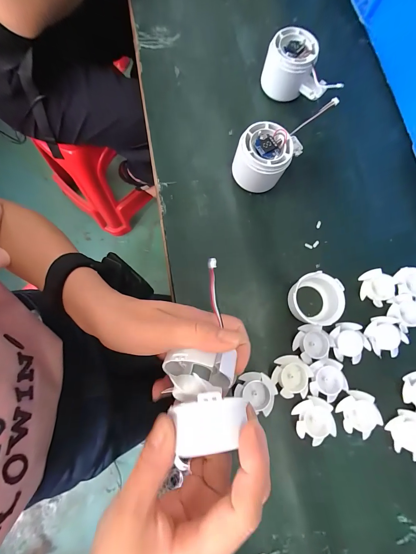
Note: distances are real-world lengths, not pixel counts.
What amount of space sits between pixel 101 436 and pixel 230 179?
42.6cm

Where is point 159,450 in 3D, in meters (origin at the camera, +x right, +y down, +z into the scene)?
(-0.029, 0.102, 0.149)

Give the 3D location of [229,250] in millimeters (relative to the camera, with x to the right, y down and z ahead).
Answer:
(25, -32, 301)

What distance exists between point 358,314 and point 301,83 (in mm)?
293

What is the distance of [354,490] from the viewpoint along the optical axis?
247mm

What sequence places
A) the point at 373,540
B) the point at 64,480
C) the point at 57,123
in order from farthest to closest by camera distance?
the point at 57,123 > the point at 64,480 > the point at 373,540

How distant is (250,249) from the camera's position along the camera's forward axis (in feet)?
0.992

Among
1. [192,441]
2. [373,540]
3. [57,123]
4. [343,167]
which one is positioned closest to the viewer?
[192,441]

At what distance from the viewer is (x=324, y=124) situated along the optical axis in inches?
13.15

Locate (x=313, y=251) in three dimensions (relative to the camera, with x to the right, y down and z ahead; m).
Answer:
(0.126, -0.030, 0.301)

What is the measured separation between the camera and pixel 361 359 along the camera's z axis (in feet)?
0.864

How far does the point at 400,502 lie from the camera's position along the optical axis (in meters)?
0.248

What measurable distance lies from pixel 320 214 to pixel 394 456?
26.8 cm

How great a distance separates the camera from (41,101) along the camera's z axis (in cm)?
47.7

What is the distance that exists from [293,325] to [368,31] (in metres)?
0.440

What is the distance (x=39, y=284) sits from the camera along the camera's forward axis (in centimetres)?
28.0

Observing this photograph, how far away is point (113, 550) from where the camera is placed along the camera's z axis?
0.460 ft

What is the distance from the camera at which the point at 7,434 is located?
0.714 ft

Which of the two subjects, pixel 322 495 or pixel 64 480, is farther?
pixel 64 480

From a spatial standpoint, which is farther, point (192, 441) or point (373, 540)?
point (373, 540)

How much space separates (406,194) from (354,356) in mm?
226

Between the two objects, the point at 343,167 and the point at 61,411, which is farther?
the point at 61,411

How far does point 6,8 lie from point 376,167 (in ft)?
1.644
